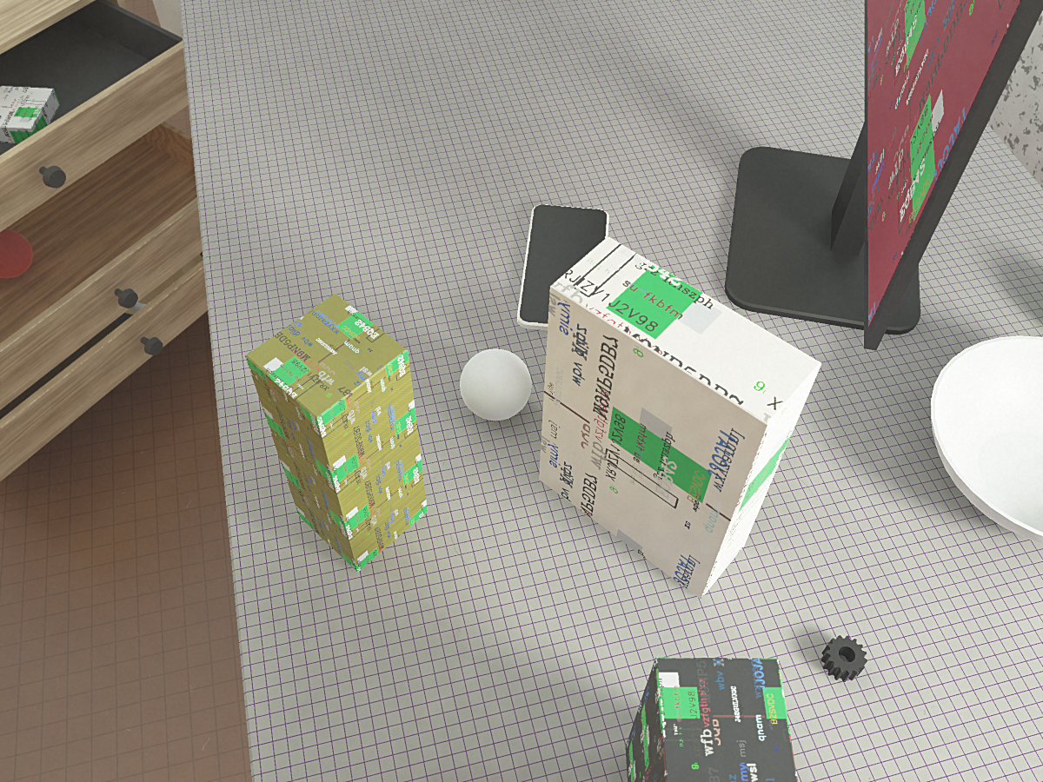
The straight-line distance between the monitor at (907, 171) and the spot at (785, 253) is 278 mm.
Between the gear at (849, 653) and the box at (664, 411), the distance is 234 mm.
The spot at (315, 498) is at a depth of 661 mm.
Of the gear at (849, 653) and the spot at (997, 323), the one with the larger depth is the spot at (997, 323).
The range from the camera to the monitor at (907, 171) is 612 mm.
